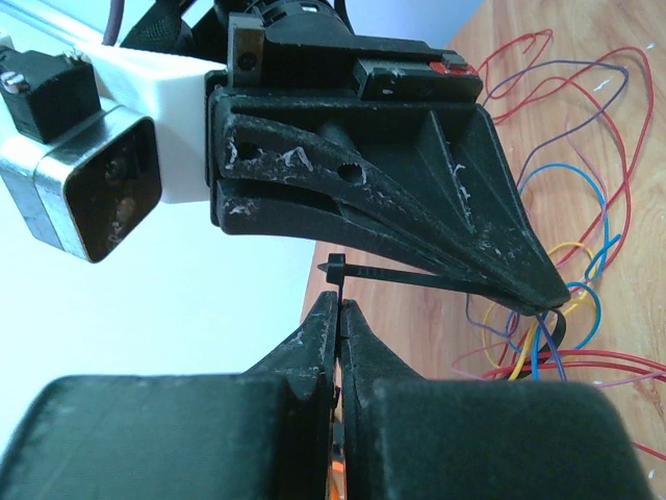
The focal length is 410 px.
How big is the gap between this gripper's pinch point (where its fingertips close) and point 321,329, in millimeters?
42

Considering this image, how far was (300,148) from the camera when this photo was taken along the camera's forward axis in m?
0.122

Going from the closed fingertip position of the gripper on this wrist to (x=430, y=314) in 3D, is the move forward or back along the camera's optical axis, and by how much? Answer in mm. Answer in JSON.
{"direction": "forward", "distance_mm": 222}

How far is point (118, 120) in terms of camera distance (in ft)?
0.393

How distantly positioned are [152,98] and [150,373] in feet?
1.746

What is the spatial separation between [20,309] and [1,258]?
7.6 centimetres

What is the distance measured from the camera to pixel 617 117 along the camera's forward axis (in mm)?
270

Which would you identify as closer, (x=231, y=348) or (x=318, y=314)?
(x=318, y=314)

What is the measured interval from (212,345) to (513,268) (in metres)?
0.568

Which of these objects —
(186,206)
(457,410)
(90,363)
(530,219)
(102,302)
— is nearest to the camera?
(457,410)

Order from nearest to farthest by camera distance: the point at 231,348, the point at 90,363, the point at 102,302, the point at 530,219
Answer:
the point at 530,219 → the point at 90,363 → the point at 102,302 → the point at 231,348

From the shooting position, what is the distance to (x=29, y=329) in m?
0.518

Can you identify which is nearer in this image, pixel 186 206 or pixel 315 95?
pixel 315 95

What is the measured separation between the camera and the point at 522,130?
35.4 cm

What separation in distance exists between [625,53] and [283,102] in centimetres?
28.8

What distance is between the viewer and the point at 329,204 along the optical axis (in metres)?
0.141

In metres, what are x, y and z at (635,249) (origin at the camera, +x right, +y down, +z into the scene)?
(0.166, -0.002, 0.225)

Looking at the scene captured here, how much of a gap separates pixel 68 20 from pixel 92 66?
0.788m

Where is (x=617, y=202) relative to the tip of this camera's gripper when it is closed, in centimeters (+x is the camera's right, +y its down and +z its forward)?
(17.1, -5.0, 9.7)

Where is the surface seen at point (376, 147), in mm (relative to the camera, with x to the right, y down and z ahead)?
(13, -38, 147)

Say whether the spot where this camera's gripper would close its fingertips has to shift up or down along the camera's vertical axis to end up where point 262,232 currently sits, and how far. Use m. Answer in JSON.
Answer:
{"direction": "up", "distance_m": 0.026}

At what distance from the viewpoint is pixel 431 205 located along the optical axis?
136mm

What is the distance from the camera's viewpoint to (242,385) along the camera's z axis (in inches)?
1.34

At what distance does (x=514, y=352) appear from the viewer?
0.892ft

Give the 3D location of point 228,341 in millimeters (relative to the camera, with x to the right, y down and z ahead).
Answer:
(-174, 137, 636)

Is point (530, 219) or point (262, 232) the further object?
point (530, 219)

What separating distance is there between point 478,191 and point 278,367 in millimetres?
101
